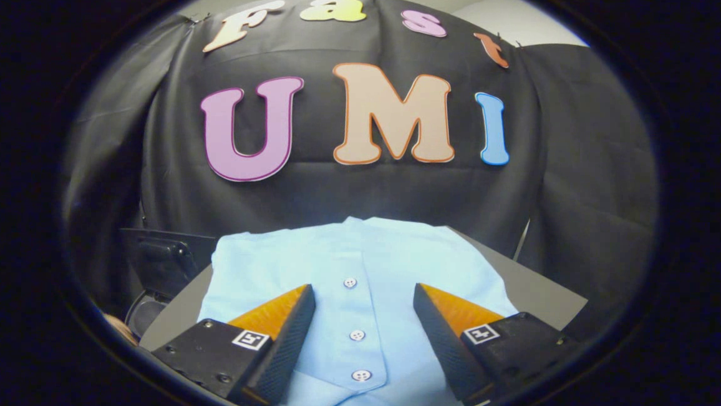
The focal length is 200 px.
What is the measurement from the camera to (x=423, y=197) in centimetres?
54.4

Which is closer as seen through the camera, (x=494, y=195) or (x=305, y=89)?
(x=305, y=89)

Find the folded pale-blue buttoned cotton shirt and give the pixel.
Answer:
(360,273)

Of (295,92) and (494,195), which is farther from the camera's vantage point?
(494,195)

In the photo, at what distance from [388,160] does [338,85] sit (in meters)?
0.252

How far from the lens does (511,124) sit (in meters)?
0.519

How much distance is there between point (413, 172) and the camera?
0.518 meters

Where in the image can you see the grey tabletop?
(536, 291)

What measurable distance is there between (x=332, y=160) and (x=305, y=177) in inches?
3.14

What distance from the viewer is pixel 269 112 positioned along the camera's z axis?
1.371ft

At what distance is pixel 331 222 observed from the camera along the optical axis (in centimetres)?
53.1

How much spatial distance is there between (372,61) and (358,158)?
30.6 centimetres

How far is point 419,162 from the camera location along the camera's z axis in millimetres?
511

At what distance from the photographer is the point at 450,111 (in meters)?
0.477

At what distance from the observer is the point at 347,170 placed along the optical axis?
0.493 m

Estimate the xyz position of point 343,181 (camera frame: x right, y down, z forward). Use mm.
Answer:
(-42, -61, 501)

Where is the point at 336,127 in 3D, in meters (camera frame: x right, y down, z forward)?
(-0.058, -0.205, 0.454)

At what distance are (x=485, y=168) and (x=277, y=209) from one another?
24.59 inches
